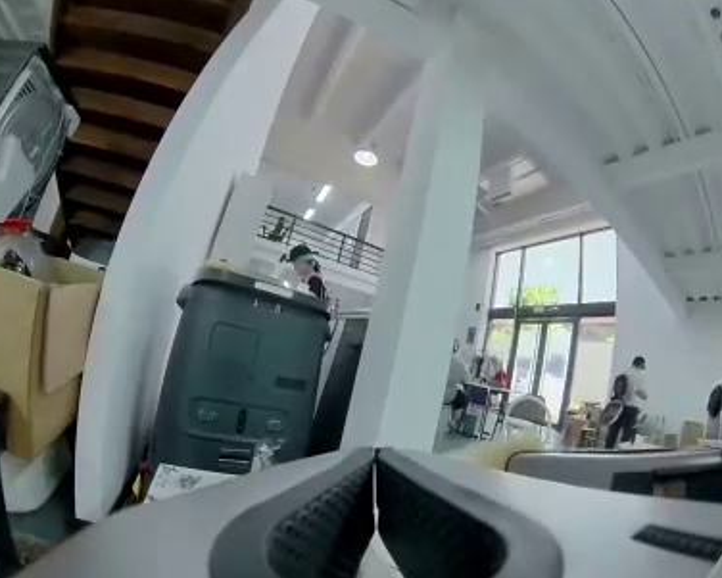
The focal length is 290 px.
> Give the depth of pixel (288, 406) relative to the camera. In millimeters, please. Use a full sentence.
From the lens, pixel (288, 406) is about 970 millimeters away.
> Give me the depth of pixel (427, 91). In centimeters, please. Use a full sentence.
Pixel (427, 91) sits 117.4 centimeters from the camera.
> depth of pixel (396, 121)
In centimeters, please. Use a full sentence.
Relative to the camera, pixel (396, 121) sits at a depth of 463.5 centimeters.
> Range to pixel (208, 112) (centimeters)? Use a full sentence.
Pixel (208, 112) appears at a camera distance of 87.4 centimeters.
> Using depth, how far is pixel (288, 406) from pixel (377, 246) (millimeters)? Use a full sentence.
The direct distance between pixel (288, 406) and pixel (377, 246) works out to 5653 millimeters.
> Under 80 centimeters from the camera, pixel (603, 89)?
No
